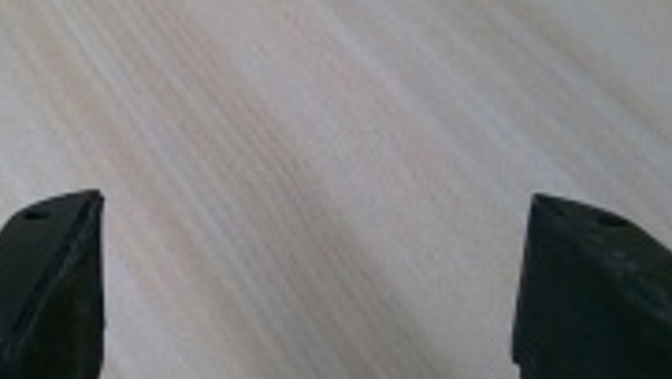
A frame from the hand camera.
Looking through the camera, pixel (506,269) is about 7 inches away.
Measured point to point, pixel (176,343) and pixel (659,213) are 4 inches apart.
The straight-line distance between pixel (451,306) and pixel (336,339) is 1 inch.
